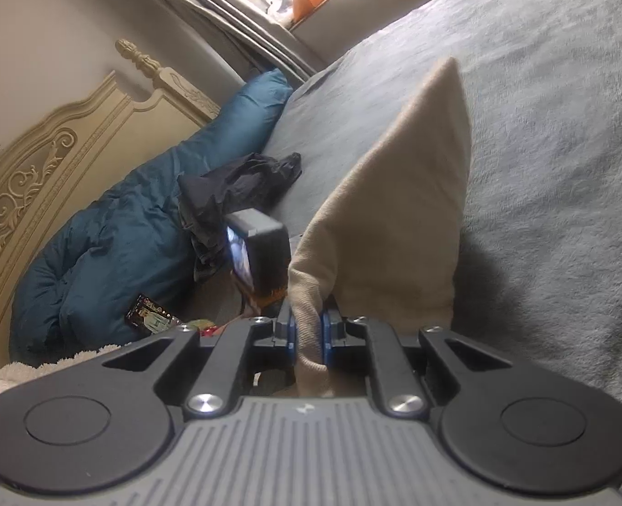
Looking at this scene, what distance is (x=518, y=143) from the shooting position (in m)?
0.306

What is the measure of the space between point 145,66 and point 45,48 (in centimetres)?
55.9

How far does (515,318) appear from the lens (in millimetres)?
225

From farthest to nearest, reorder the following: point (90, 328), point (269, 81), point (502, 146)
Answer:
point (269, 81), point (90, 328), point (502, 146)

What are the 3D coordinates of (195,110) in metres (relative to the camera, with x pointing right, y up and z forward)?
(-0.579, 0.708, 1.523)

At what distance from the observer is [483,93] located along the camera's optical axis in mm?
396

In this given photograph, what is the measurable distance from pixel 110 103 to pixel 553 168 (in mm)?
1565

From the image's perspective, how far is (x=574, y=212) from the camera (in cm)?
22.2

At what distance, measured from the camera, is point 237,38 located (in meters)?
1.518

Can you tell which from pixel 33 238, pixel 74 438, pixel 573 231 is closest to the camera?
pixel 74 438

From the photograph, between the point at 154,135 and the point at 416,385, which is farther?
the point at 154,135

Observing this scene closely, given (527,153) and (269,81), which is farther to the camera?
(269,81)

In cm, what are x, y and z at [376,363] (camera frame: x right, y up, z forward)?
(1.5, -2.6, 7.6)

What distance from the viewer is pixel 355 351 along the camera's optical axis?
9.7 cm

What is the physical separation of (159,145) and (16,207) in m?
0.720

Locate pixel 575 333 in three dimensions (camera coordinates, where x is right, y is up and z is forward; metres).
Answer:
(0.184, -0.058, 0.179)

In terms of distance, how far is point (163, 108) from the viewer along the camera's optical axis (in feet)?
4.634

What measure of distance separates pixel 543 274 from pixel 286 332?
0.736 feet

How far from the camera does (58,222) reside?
985mm

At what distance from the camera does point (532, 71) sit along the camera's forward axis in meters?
0.334

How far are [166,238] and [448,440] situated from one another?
2.706 ft

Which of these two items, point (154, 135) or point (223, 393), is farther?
point (154, 135)

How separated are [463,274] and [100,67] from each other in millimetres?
1743
